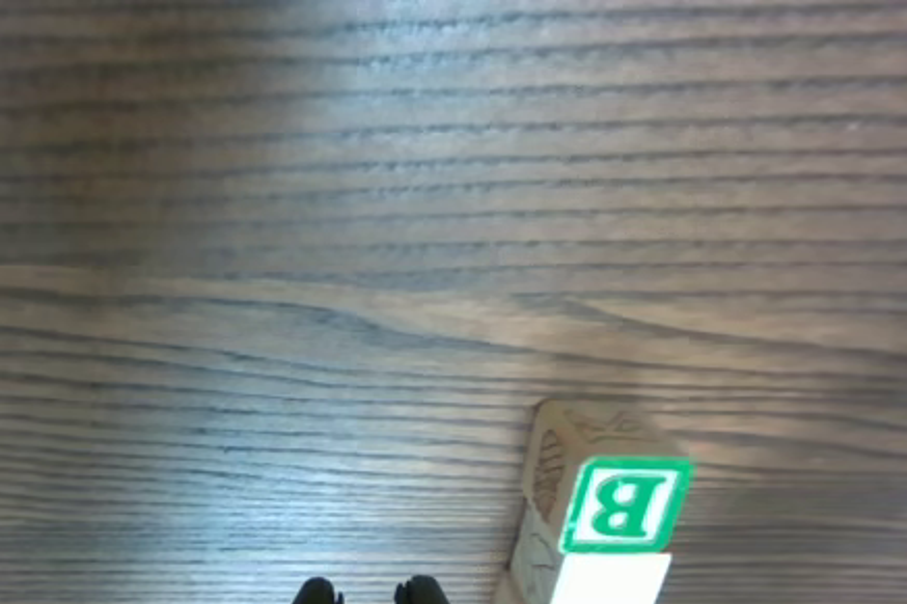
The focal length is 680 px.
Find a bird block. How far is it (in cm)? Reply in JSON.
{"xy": [609, 474], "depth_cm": 16.3}
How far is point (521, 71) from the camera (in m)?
0.149
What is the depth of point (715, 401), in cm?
19.4
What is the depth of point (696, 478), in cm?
20.6
